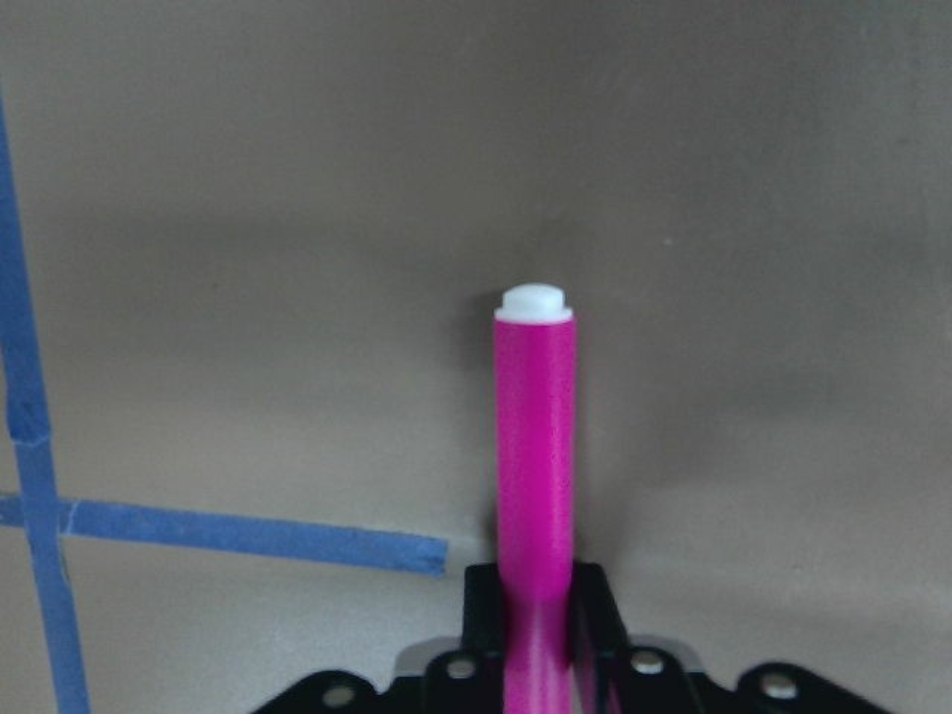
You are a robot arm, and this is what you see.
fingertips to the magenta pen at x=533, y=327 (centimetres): 7.0
